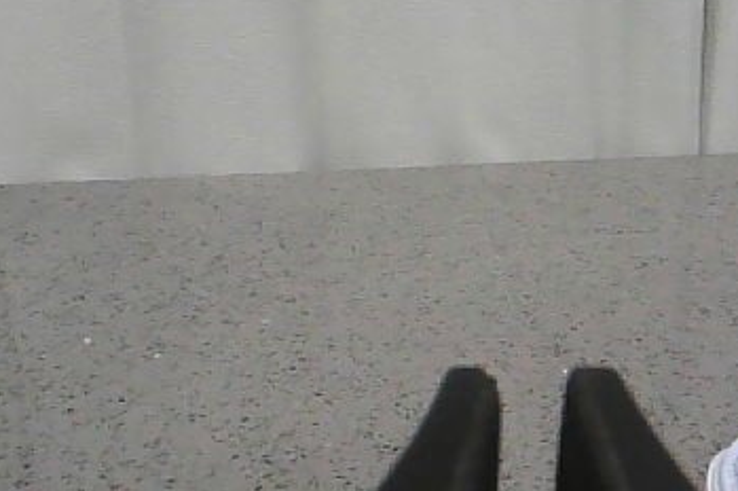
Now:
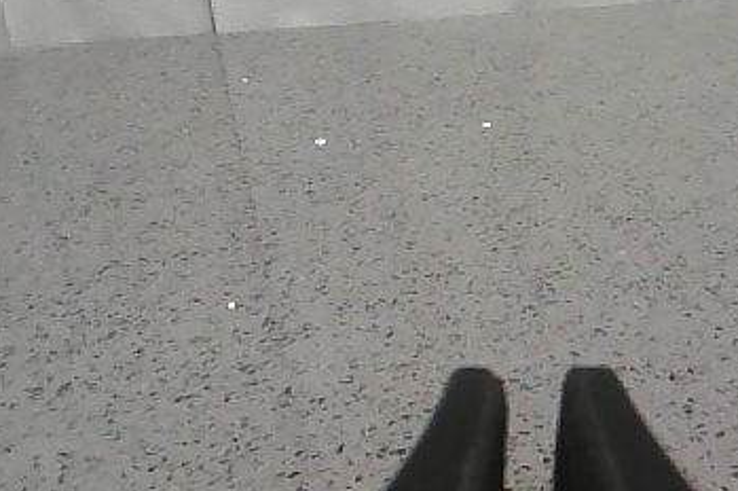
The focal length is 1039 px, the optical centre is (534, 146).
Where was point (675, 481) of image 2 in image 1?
on the gripper
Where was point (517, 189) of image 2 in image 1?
[289, 407]
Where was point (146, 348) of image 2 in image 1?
out of view
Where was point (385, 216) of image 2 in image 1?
[149, 444]
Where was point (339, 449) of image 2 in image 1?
out of view
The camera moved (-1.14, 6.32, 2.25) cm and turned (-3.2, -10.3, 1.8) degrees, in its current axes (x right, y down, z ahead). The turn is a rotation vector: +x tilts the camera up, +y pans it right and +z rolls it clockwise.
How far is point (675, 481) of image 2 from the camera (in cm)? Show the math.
Match in image 1: it moves with the camera, so can't triangulate
Depth ≈ 8.8 cm
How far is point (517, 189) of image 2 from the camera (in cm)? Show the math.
Match in image 1: (289, 407)
Lens distortion: small
Corrected for the turn = (289, 407) rotated by (3.2, 10.3, -1.8) degrees = (489, 345)
Shift in y = 345 - 189 = 156 px
Pixels from centre = 345 - 146 = 199 px
Depth = (focal length · move down - pixels from centre · move ahead) / shift = (1039 · 6.32 - 199 · 2.25) / 156 = (6566.48 - 447.75) / 156 = 6118.73 / 156 = 39.2 cm
